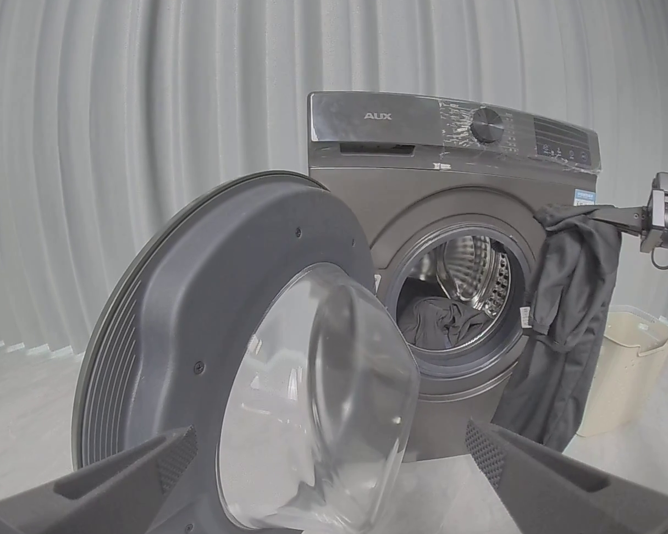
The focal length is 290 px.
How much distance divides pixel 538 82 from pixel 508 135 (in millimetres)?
887

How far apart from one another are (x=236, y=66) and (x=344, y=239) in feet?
2.840

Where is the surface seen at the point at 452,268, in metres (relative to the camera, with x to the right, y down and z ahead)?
(0.334, 0.003, 0.776)

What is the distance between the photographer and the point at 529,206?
47.3 centimetres

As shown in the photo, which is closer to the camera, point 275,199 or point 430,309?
point 275,199

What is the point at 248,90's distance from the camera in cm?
85.4

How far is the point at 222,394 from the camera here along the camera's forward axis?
16.4 cm

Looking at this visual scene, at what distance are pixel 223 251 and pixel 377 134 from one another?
358 millimetres

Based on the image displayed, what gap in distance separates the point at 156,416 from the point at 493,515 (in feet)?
2.539

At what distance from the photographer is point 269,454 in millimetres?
178

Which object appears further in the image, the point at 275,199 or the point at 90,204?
the point at 90,204

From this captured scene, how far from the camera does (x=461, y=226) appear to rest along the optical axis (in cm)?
48.3

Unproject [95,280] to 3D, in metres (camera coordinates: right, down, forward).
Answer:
(-1.010, 0.043, 0.984)

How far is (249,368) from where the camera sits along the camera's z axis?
7.20 inches

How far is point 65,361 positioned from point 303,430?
5.097 ft

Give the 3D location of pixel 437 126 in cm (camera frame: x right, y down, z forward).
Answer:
(16.8, -23.1, 42.7)

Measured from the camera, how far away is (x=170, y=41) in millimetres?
754

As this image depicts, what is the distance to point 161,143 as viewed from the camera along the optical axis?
0.877 metres

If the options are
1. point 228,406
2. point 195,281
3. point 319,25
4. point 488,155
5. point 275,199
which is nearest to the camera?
point 195,281

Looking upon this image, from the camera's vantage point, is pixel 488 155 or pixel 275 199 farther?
pixel 488 155

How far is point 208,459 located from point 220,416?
3.1 cm

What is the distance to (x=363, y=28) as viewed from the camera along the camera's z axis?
799 millimetres

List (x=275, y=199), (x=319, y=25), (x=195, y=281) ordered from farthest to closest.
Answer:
(x=319, y=25)
(x=275, y=199)
(x=195, y=281)
